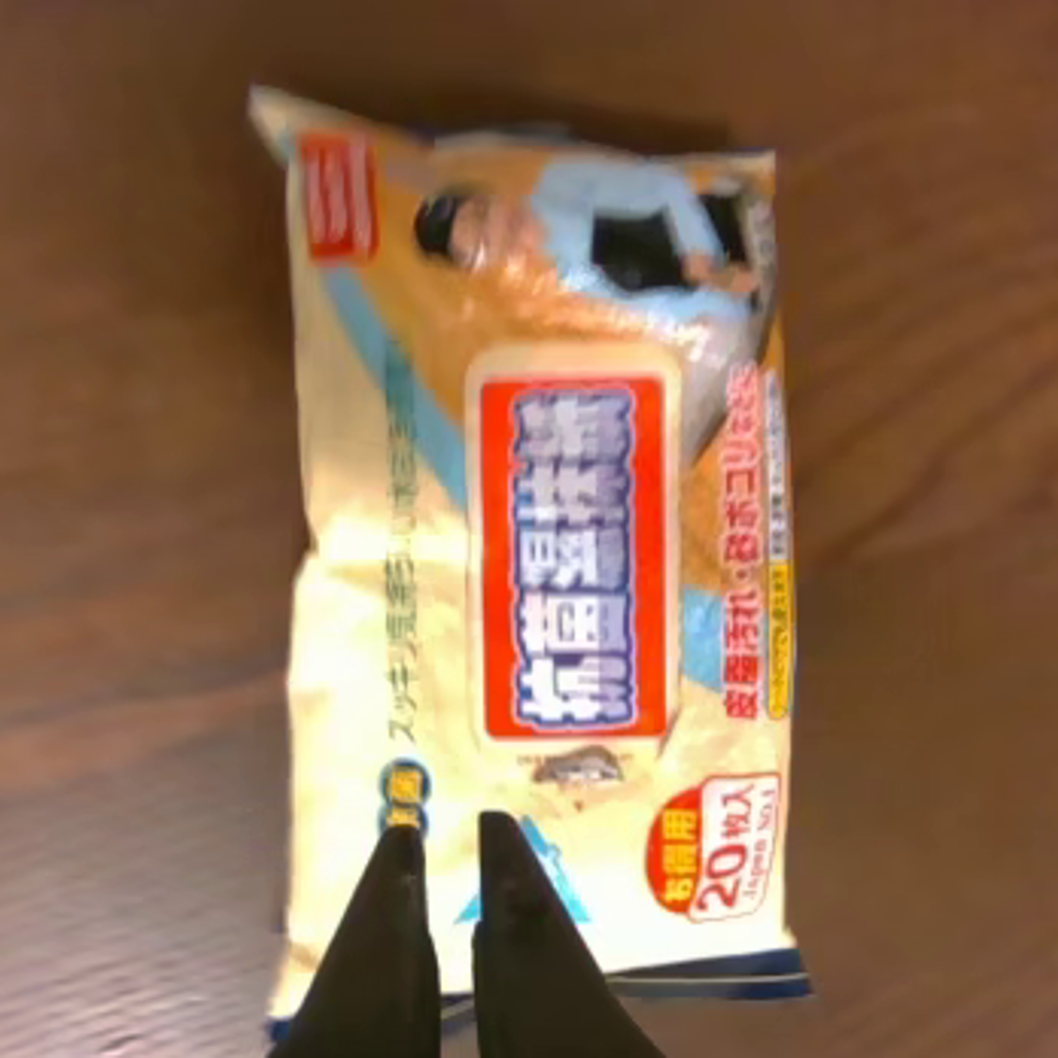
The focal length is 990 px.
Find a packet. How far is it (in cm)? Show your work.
Position in the image: (539, 673)
Edge pixels: (309, 558), (790, 547)
Size in pixels = sqrt((790 - 309)**2 + (558 - 547)**2) = 481 px
True size ~ 10.9 cm
Distance from the camera = focal length * true size / size in pixels = 990 * 10.9 / 481 = 22.4 cm
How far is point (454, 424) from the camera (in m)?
0.219
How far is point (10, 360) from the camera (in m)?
0.241
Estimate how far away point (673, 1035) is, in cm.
26.6
